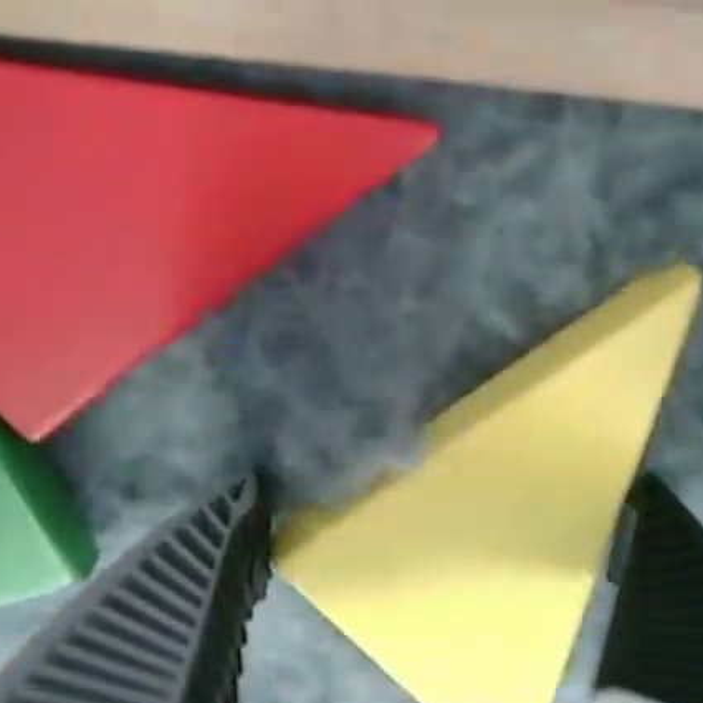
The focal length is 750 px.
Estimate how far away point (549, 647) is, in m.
0.121
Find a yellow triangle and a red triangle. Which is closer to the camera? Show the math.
Yellow triangle: pixel (460, 571), depth ~ 11.6 cm
Red triangle: pixel (48, 219), depth ~ 9.0 cm
Comparison: 9.0 < 11.6
Closer: red triangle
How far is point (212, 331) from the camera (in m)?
0.106
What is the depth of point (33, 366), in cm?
9.8
